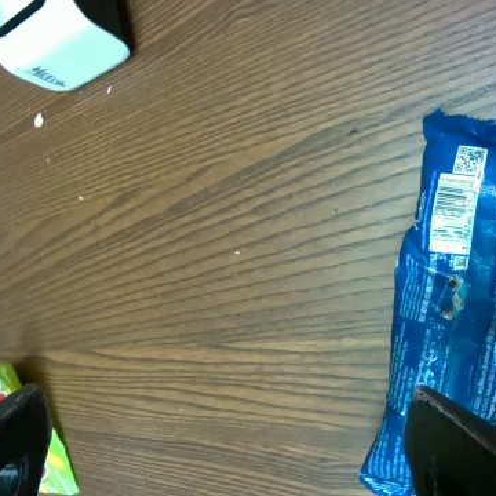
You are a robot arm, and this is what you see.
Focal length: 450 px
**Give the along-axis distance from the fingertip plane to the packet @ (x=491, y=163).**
11.1 centimeters more.

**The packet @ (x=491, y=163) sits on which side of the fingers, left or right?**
right

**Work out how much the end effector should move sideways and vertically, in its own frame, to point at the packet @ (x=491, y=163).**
It's 11.0 centimeters right and 2.6 centimeters up in the gripper's frame.

